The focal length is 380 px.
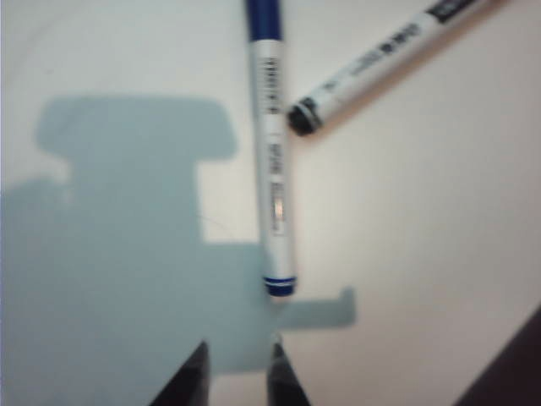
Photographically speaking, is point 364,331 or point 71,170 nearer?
point 71,170

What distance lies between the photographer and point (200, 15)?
0.583 ft

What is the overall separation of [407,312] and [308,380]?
61 millimetres

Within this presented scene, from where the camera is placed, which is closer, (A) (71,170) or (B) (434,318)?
(A) (71,170)

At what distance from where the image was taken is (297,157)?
0.187m

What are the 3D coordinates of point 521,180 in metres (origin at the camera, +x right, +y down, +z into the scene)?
(0.128, -0.012, 0.202)

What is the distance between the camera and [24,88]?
0.170m

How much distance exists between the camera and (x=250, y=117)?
183 mm

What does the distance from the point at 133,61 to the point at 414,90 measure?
0.135m

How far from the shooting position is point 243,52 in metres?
0.181

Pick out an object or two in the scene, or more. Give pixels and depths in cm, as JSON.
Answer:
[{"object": "blue marker", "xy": [272, 161], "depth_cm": 17.5}]

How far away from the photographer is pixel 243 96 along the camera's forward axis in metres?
0.182

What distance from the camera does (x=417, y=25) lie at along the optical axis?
0.181 meters

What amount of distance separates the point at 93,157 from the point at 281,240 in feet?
0.308

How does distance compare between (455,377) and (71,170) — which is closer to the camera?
(71,170)

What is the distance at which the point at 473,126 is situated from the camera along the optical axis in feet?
0.647

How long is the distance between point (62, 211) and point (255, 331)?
0.349ft

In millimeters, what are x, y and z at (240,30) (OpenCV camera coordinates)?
(-17, -81, 180)
